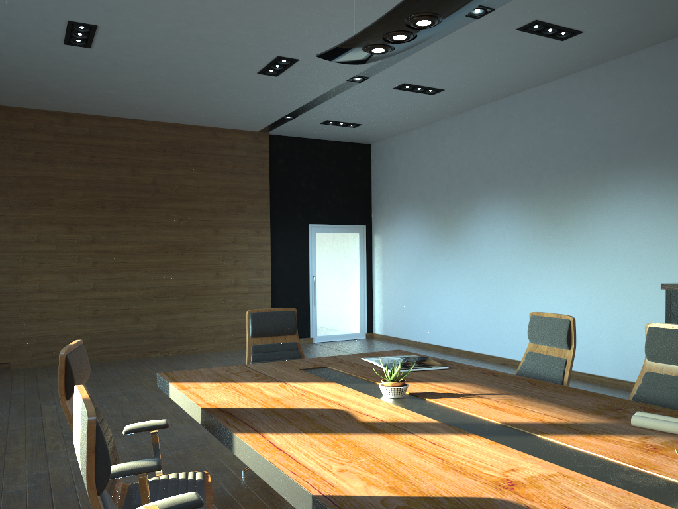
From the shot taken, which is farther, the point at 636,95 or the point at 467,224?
the point at 467,224

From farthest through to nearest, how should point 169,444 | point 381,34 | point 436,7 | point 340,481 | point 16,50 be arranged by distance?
point 16,50
point 169,444
point 381,34
point 436,7
point 340,481

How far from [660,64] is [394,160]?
498 cm

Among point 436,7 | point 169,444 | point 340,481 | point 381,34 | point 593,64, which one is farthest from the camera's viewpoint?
point 593,64

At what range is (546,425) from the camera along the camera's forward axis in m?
2.34

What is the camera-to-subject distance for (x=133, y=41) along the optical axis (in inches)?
233

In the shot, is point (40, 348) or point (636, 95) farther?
point (40, 348)

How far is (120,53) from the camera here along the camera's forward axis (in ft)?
20.5

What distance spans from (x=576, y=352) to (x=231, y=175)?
6.01 meters

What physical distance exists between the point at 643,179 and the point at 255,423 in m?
5.61

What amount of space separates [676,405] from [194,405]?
2364 millimetres

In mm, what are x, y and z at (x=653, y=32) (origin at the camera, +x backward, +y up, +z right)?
(-5855, 2481, 3136)

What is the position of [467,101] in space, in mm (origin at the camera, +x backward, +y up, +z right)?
(-8306, 2545, 1814)

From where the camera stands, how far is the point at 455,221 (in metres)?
9.09

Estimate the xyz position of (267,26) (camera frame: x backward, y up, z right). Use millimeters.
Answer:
(-5599, 2430, -679)

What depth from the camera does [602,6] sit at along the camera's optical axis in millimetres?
5231

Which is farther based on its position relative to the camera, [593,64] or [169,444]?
[593,64]

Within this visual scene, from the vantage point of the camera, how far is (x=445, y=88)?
25.1 feet

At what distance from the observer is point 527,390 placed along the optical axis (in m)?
2.98

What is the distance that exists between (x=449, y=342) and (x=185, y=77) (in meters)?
5.46

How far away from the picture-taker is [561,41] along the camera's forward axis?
6.06 metres

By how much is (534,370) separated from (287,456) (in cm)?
223

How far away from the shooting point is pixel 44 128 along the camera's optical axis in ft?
27.8
